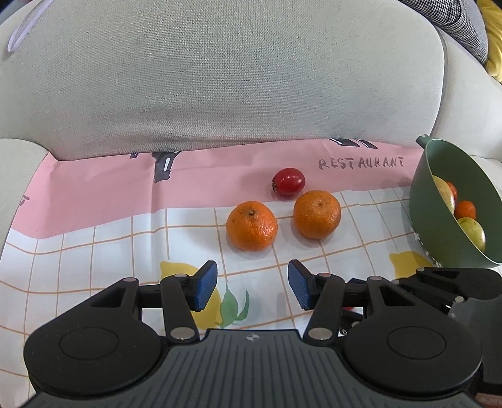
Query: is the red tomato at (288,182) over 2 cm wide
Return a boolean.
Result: True
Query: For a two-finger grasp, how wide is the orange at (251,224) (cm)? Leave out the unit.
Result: 4.4
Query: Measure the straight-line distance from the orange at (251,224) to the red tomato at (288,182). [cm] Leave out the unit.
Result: 7.4
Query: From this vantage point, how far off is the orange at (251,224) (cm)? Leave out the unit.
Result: 19.4
